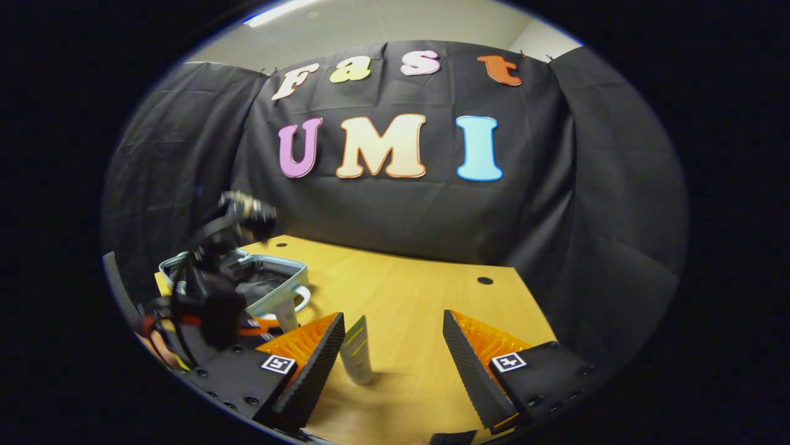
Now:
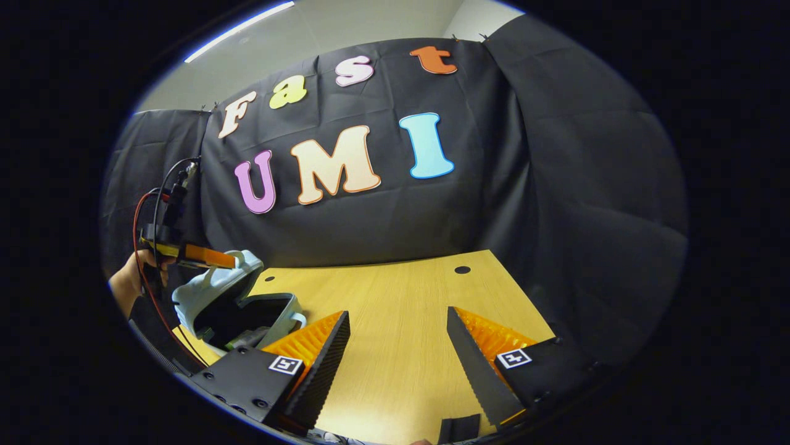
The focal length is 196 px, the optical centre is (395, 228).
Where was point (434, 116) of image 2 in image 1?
[492, 122]
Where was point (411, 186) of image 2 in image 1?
[455, 185]
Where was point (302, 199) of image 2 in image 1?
[341, 172]
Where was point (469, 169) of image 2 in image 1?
[515, 181]
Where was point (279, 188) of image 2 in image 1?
[320, 157]
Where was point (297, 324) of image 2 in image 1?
[298, 297]
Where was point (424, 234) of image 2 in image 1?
[455, 236]
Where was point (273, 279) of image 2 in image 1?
[285, 246]
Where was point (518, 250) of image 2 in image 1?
[541, 274]
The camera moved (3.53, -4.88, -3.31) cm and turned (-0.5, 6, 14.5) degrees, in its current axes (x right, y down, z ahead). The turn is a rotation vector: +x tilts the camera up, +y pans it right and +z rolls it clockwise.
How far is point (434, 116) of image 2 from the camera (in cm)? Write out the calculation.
In image 1: (492, 122)
Lens distortion: too large to triangulate
Depth ≈ 66.9 cm
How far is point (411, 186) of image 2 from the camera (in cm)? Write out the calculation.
In image 1: (455, 185)
Lens distortion: too large to triangulate
Depth ≈ 72.7 cm
